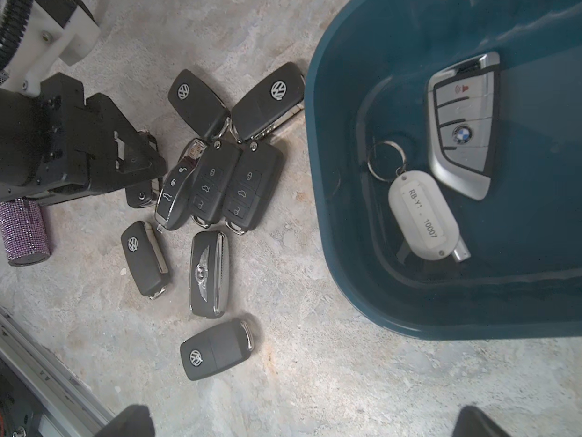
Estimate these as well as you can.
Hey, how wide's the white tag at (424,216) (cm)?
3.1 cm
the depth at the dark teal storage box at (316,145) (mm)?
169 mm
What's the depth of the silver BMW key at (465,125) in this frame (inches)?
7.3 in
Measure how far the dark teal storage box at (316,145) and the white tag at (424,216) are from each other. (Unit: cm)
8.0 cm
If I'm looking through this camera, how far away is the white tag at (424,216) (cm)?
19.4 cm
